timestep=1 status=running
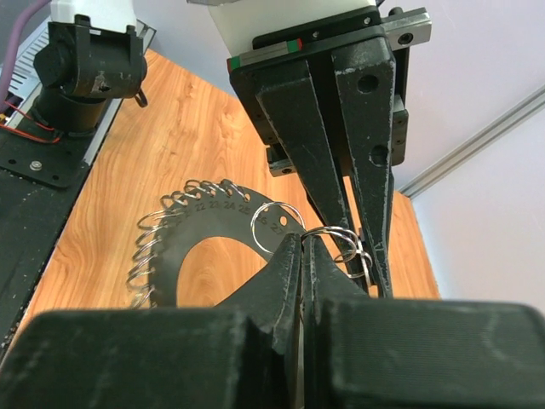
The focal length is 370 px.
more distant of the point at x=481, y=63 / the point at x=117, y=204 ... the point at x=481, y=63
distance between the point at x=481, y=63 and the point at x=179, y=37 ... 60.1cm
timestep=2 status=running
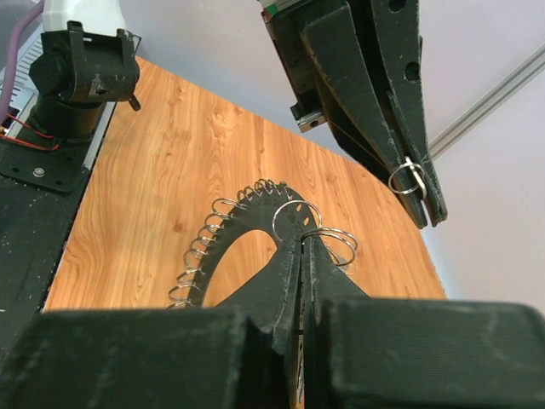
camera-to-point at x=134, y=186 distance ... 49.3cm
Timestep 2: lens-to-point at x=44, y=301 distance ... 35.9cm
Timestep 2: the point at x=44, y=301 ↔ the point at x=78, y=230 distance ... 8.4cm
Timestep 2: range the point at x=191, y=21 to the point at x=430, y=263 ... 70.4cm
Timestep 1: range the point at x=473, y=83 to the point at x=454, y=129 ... 12.4cm
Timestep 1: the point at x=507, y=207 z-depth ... 74.2cm
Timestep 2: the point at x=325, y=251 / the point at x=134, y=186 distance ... 42.1cm
